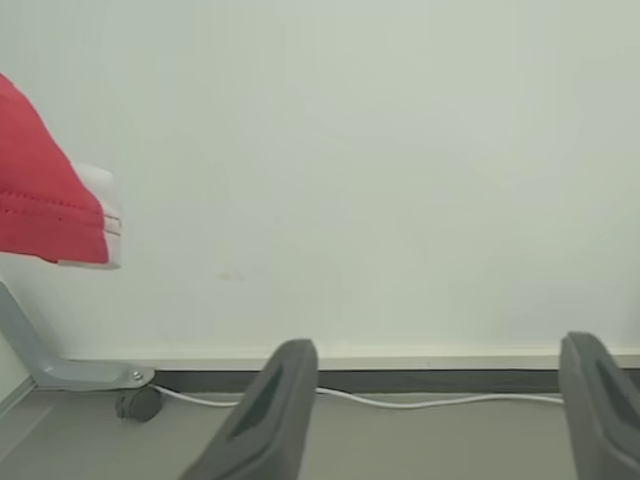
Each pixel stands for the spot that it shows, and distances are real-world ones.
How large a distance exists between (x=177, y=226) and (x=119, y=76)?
20.3 centimetres

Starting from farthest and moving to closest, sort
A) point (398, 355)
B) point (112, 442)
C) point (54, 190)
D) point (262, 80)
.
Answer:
point (112, 442) > point (398, 355) > point (262, 80) > point (54, 190)

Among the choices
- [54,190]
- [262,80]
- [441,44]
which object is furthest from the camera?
[262,80]

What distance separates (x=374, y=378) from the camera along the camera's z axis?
895 mm

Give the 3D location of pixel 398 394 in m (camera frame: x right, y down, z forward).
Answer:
(0.113, 0.231, 0.889)

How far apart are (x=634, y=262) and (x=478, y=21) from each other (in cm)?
33.4

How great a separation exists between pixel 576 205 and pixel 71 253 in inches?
23.50

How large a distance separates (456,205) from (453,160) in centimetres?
5.8

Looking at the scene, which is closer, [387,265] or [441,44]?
[441,44]

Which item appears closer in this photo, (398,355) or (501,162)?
(501,162)

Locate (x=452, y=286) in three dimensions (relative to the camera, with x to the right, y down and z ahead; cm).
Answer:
(17.1, 5.9, 78.3)

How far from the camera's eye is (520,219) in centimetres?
70.4

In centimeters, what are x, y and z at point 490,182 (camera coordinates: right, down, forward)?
(19.6, -7.0, 69.5)

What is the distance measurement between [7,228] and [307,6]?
21.11 inches

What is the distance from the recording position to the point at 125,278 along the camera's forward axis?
0.958m

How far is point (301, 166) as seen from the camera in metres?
0.771

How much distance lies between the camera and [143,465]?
2.963 feet

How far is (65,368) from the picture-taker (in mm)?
1052

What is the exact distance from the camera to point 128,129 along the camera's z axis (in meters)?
0.827

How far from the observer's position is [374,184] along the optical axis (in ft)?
2.458

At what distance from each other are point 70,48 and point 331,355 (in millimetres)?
513

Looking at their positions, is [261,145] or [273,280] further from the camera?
[273,280]

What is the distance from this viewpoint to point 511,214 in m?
0.705
